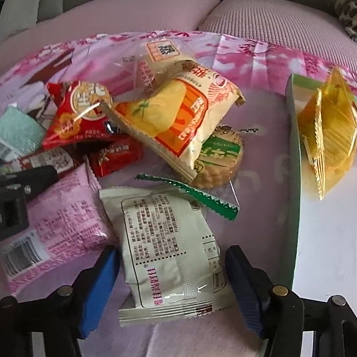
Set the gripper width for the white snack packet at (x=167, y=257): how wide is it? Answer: My estimate is 5.0 cm.
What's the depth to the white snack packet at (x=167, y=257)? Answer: The camera is 10.1 cm from the white snack packet at (x=167, y=257).
